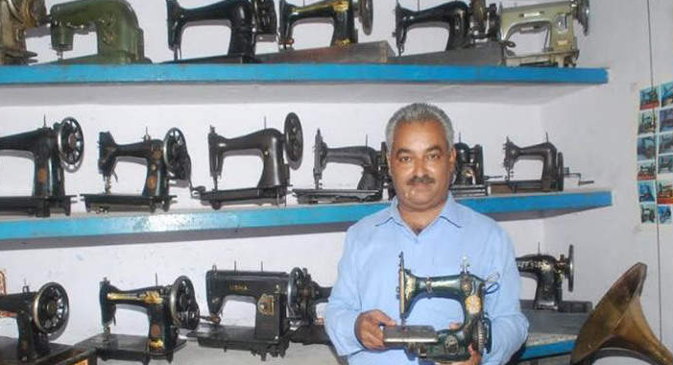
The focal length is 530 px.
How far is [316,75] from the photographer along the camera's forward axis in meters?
2.12

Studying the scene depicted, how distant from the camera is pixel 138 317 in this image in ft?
8.19

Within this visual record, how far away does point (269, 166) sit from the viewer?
89.8 inches

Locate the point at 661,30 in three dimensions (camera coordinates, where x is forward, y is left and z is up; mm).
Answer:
(2301, -1322, 618)

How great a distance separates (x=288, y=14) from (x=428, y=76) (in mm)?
704

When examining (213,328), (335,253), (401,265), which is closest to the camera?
(401,265)

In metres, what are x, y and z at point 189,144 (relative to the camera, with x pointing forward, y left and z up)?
(2.52, 0.70, 0.18)

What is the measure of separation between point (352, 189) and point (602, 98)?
4.16 feet

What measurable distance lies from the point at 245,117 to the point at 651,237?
6.19ft

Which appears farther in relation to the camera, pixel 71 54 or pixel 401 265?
pixel 71 54

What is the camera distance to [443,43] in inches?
114

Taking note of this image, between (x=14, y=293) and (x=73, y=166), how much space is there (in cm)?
61

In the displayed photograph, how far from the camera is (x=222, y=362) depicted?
215 centimetres

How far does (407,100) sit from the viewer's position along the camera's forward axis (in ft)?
8.82

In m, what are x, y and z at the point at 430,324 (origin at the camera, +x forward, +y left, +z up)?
(1.79, -0.31, -0.48)

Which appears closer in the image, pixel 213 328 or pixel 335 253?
pixel 213 328

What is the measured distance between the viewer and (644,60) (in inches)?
94.2

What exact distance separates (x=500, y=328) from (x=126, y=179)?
1755mm

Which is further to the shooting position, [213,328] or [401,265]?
[213,328]

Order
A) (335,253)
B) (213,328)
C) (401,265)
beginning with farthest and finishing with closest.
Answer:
(335,253) → (213,328) → (401,265)

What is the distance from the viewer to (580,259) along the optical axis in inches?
111

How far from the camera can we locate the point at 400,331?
62.5 inches

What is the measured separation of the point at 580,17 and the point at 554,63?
0.78 ft
